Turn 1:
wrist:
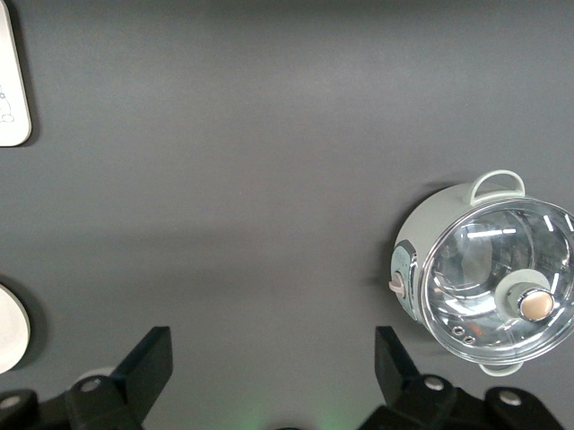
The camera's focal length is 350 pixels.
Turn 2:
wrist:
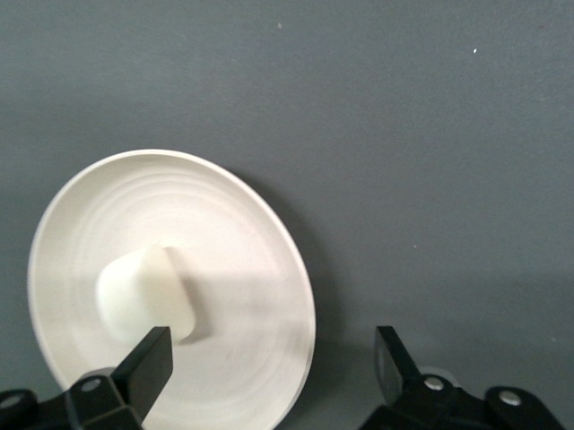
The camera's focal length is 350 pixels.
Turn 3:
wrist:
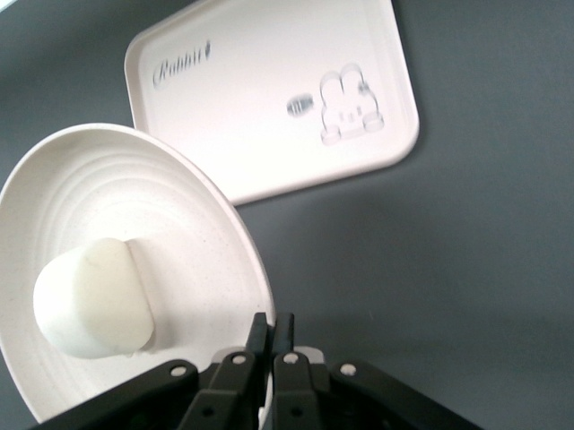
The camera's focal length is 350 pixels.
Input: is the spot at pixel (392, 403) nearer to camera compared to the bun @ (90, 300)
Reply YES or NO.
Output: YES
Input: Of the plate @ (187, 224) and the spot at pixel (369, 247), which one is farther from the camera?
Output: the spot at pixel (369, 247)
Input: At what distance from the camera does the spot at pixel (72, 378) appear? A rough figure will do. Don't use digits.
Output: twenty-one centimetres
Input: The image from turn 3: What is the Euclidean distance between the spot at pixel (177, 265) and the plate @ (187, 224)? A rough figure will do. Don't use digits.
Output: two centimetres
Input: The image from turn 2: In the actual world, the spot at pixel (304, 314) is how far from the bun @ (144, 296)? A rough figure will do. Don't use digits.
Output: nine centimetres
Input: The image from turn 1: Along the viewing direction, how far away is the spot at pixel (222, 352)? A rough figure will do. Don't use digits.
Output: sixty-three centimetres
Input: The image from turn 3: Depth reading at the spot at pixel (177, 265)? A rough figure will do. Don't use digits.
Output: eighteen centimetres
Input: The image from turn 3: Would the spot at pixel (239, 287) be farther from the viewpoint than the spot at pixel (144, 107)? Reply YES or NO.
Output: NO
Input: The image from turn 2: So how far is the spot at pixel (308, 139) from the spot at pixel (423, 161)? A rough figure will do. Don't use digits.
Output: seven centimetres
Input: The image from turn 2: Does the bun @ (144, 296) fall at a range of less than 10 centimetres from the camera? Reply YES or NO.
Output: NO
